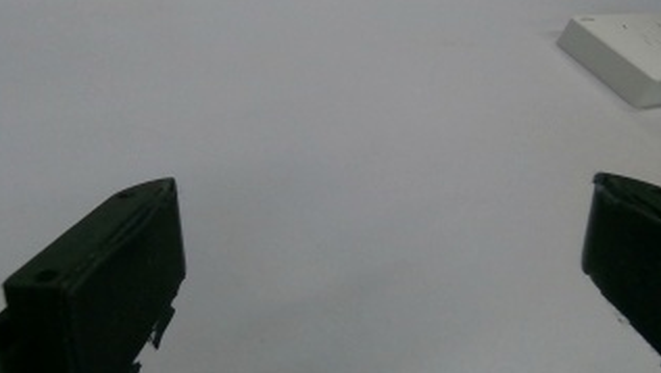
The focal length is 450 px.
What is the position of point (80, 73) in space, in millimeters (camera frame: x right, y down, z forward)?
(-132, -59, 237)

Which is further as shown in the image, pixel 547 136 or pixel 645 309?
pixel 547 136

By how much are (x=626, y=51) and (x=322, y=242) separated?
0.284m

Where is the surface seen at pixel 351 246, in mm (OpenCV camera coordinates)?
(9, 26, 193)

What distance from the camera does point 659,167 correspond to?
0.272m

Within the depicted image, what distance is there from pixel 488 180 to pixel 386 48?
0.409 ft

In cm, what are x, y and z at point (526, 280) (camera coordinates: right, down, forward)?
(8.5, 4.1, 19.7)

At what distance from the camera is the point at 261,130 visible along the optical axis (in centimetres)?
23.2

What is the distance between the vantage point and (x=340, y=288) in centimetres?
17.9

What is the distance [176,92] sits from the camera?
24.1cm

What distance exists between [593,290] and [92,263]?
20.5 centimetres

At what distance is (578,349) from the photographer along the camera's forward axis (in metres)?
0.179

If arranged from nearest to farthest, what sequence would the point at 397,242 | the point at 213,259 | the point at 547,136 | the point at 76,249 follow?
1. the point at 76,249
2. the point at 213,259
3. the point at 397,242
4. the point at 547,136

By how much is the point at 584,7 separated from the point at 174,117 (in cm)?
41.2

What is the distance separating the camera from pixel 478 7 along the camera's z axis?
1.267ft

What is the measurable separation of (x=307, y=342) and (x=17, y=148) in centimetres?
15.1

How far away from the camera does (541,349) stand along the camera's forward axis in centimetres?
17.6

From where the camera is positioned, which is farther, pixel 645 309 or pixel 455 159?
pixel 455 159

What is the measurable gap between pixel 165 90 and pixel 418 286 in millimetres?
163

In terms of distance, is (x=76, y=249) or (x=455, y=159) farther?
(x=455, y=159)

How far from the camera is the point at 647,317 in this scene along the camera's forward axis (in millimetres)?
78

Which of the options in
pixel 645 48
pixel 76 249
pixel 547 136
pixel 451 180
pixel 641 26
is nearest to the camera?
pixel 76 249

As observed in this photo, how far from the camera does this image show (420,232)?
0.205m
